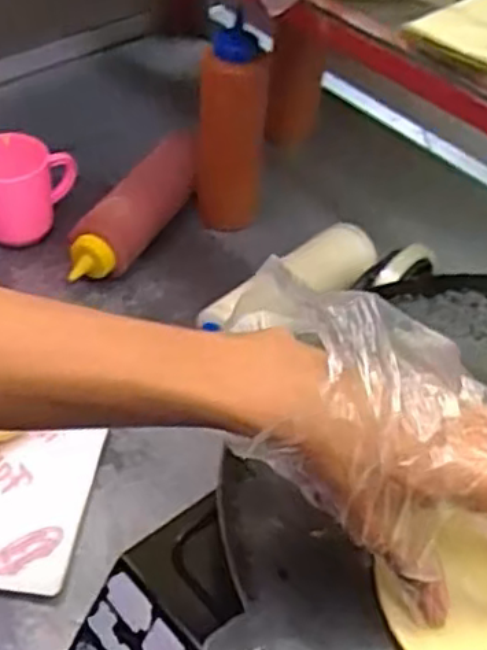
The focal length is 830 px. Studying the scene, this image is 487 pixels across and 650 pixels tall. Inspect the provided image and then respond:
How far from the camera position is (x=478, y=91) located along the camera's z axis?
0.52 metres

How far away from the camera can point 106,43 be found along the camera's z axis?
1042 mm

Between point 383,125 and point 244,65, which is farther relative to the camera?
point 383,125

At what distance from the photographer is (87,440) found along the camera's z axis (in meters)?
0.63

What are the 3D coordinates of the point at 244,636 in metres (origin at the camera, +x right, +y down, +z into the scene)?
(0.001, 0.145, 0.382)

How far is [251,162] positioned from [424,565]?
0.50m

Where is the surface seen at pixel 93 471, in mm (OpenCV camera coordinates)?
(-112, 109, 613)

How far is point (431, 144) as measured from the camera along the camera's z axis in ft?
3.04

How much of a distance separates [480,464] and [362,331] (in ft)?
0.25

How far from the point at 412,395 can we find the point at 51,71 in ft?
2.65

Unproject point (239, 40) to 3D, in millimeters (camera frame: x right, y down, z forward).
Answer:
(-4, -239, 710)

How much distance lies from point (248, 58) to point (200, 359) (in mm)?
459

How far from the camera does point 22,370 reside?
31.2 cm

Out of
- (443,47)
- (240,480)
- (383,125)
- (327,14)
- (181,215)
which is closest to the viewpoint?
(240,480)

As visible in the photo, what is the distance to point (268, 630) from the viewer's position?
386 mm

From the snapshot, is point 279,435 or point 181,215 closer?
point 279,435

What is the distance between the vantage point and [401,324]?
375 mm

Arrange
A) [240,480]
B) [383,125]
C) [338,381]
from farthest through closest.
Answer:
1. [383,125]
2. [240,480]
3. [338,381]

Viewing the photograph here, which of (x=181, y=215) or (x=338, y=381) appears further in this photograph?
(x=181, y=215)

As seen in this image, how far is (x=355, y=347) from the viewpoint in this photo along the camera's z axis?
0.33 metres

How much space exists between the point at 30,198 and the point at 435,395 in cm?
52.2

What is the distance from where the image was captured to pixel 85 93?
3.295 ft

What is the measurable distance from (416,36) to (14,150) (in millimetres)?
409
